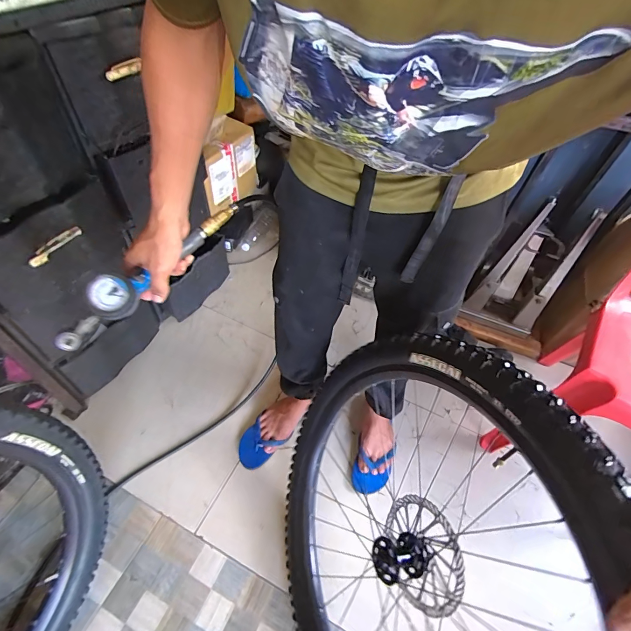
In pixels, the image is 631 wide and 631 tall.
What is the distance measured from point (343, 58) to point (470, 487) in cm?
106.0

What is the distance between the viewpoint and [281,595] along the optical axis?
0.814 m

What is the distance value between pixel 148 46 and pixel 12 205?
1.570ft

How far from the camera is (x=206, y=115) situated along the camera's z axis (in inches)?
17.39

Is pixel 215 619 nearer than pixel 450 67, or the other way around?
pixel 450 67

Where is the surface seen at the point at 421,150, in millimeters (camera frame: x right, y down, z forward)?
(88, -138, 297)

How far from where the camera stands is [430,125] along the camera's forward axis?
26.9cm

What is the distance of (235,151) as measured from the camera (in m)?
1.201

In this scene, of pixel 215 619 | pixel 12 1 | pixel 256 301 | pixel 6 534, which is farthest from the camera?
pixel 256 301

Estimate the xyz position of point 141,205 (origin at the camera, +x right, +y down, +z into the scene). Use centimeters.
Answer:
(-45.0, -28.5, 92.0)

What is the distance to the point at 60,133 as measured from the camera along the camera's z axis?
2.294 feet

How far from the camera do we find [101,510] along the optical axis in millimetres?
741

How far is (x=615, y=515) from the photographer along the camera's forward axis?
354 mm

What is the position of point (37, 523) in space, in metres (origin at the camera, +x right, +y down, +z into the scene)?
(-0.687, 0.514, 0.877)

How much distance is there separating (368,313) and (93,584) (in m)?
1.042

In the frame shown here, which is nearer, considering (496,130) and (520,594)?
(496,130)

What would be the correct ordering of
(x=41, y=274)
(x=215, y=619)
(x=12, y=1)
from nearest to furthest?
(x=12, y=1) → (x=41, y=274) → (x=215, y=619)

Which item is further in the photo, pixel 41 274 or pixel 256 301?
pixel 256 301

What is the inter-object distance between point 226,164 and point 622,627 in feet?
4.311

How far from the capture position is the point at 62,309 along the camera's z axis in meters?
0.806

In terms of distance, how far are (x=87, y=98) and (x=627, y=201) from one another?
53.08 inches

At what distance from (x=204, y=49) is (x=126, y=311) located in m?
0.337

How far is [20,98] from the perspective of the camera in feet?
2.011
